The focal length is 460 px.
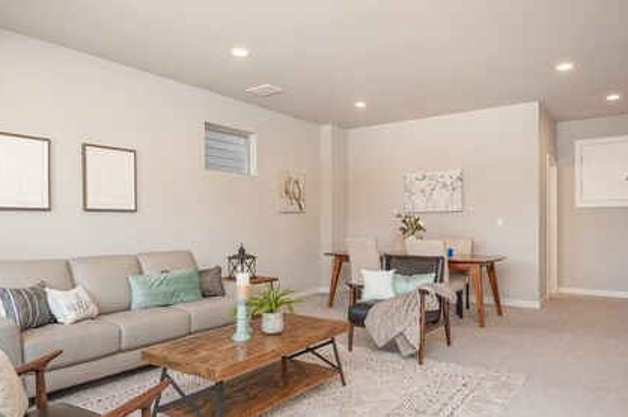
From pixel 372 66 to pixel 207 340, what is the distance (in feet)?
10.0

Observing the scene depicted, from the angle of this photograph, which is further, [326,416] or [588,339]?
[588,339]

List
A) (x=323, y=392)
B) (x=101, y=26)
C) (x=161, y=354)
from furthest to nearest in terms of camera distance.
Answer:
1. (x=101, y=26)
2. (x=323, y=392)
3. (x=161, y=354)

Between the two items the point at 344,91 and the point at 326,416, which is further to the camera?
the point at 344,91

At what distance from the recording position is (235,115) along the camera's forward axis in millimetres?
5634

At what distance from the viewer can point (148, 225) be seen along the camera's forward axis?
15.2 feet

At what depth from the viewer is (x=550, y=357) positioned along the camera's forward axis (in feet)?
12.1

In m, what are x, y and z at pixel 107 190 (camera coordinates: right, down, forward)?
(-1.91, -0.16, 4.27)

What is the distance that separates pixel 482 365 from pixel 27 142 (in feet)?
13.2

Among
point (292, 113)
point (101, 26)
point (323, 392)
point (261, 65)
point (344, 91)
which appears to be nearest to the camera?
point (323, 392)

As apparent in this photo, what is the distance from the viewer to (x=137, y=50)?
4.08m

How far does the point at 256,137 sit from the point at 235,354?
3942 millimetres

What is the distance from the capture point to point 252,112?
19.3 feet

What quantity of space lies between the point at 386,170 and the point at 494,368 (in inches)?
159

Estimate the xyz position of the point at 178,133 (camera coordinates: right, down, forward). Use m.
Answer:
(-1.45, -0.80, 4.96)

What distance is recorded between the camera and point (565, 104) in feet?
19.3

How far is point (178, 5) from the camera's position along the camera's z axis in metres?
3.25

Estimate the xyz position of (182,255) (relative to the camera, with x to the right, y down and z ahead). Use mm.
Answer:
(-1275, 459, 4466)

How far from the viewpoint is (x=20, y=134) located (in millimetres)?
3712

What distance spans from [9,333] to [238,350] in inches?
54.0

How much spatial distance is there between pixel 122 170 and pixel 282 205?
7.78 ft

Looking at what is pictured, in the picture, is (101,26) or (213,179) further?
(213,179)

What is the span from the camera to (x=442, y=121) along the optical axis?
21.6 ft
